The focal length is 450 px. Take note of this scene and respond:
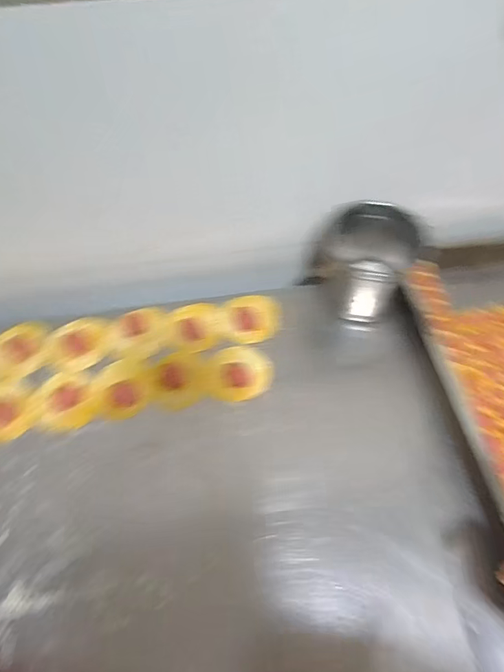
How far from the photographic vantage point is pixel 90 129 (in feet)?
3.266

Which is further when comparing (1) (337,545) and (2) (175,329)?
(2) (175,329)

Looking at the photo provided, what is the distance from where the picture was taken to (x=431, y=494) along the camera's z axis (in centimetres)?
54.5

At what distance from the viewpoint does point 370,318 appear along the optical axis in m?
0.678

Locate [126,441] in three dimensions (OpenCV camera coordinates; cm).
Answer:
(-16.3, 13.6, 58.4)

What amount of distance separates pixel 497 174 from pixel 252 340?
48.4cm

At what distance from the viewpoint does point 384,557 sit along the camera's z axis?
1.709 ft

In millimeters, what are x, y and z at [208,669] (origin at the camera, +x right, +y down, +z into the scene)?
(-45, 339, 468)

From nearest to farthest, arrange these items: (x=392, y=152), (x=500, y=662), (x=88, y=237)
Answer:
1. (x=500, y=662)
2. (x=392, y=152)
3. (x=88, y=237)

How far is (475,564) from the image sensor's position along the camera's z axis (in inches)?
20.14

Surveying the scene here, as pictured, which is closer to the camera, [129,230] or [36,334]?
[36,334]

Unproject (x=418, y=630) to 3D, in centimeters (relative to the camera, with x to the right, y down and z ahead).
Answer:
(17.5, 30.9, 48.3)

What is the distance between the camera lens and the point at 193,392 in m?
0.611

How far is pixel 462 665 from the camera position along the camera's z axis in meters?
0.465

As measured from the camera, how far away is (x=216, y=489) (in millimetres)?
560

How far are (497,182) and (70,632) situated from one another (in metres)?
0.850

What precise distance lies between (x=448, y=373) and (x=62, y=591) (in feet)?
1.735

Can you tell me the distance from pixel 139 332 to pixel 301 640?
0.427 metres

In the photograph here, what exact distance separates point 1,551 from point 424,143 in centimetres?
86.5

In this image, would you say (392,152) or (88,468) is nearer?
(88,468)

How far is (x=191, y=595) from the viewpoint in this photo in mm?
504

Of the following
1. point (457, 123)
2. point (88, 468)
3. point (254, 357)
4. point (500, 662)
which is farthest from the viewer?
point (457, 123)

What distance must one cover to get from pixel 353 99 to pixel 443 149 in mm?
185
